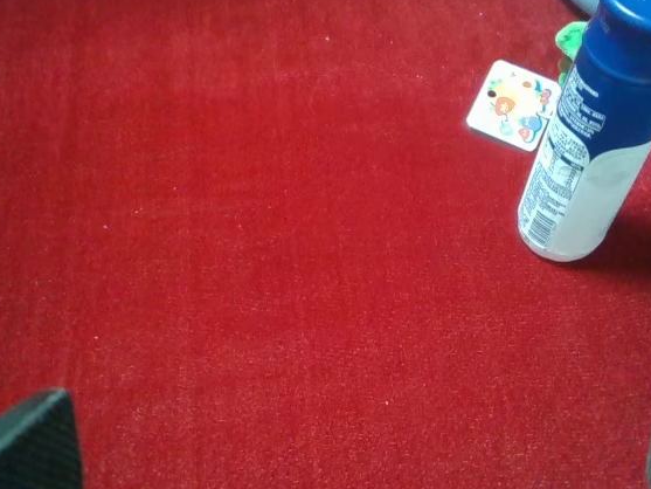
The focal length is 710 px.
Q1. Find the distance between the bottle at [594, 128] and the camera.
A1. Roughly 322 millimetres.

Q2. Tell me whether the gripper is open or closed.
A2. The gripper appears to be open, with a dark finger at the lower left and nothing held in view.

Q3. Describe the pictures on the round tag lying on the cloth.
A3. The tag is square with rounded corners, not round, and it has small colorful cartoon-like pictures on it.

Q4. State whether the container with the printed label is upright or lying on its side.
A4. Standing upright

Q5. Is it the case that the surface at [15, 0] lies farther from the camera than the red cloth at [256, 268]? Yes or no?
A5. yes

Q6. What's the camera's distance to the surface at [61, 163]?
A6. Roughly 463 millimetres from the viewpoint.

